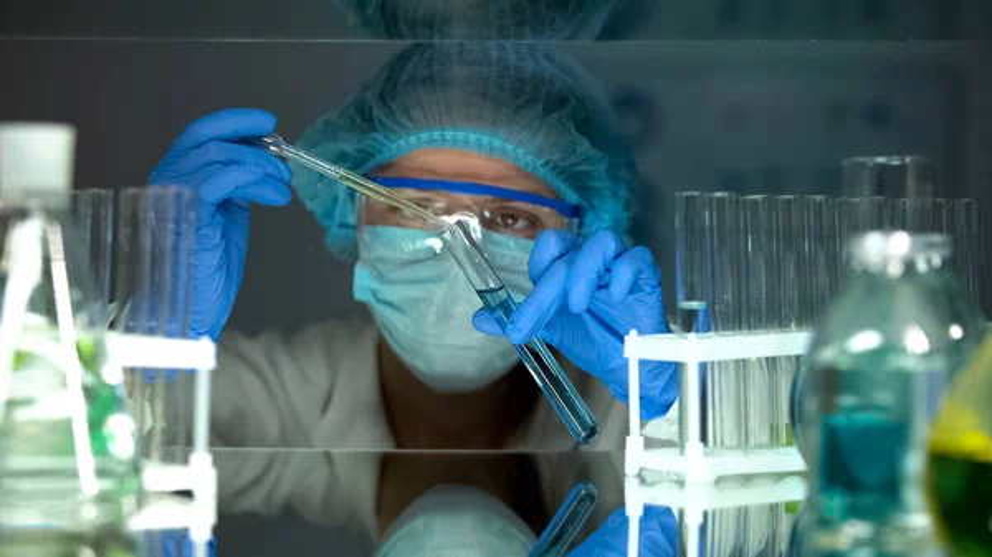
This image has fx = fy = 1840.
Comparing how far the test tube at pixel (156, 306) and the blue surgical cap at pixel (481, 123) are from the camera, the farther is the blue surgical cap.
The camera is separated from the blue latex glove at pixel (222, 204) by 1.3 m.
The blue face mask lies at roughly 1.4 m from the camera.
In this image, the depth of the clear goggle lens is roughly 1.4 m.
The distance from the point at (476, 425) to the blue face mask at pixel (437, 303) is 0.1 m.
